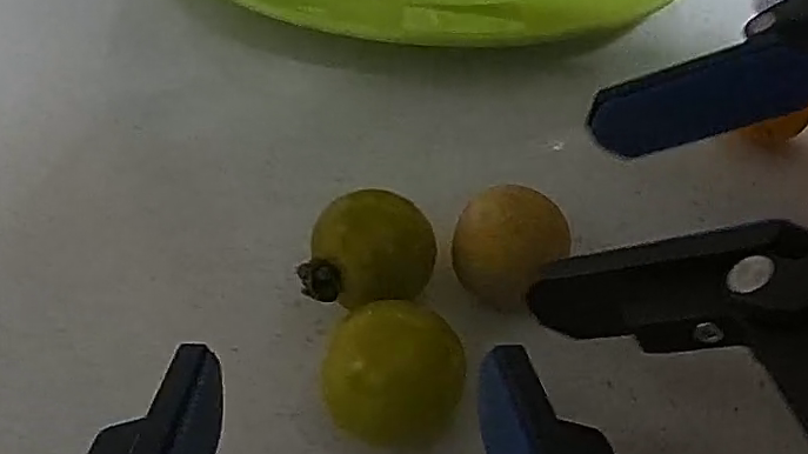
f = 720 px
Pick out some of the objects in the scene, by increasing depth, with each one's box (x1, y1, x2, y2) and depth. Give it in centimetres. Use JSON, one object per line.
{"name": "yellow round fruit", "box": [321, 300, 467, 446], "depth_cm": 13.5}
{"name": "yellow round fruit", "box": [298, 189, 438, 309], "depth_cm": 15.6}

